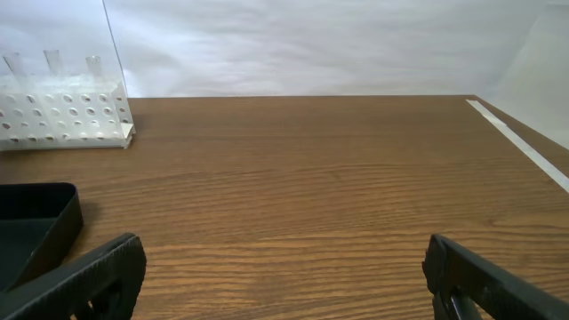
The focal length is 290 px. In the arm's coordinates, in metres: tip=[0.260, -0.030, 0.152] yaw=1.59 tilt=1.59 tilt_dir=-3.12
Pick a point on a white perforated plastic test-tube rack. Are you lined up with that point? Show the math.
White perforated plastic test-tube rack: at (64, 111)
Spot straight below the gripper: below the picture
Gap right in the picture ≈ -0.318 m
Gap up in the picture ≈ 0.280 m
Picture right, in the arm's axes = (cos(yaw), sin(yaw)) = (cos(1.59), sin(1.59)) = (-0.019, 1.000)
Picture up, in the arm's axes = (-sin(yaw), cos(yaw)) = (-1.000, -0.019)
Move = gap right * picture right + gap up * picture up = -0.318 * (-0.019, 1.000) + 0.280 * (-1.000, -0.019) = (-0.274, -0.323) m
New position = tip + move = (0.260, -0.030) + (-0.274, -0.323) = (-0.014, -0.353) m
Distance to move = sqrt((-0.274)^2 + (-0.323)^2) = 0.424 m
Lined up (within 0.02 m)? 0.424 >= 0.02, so no
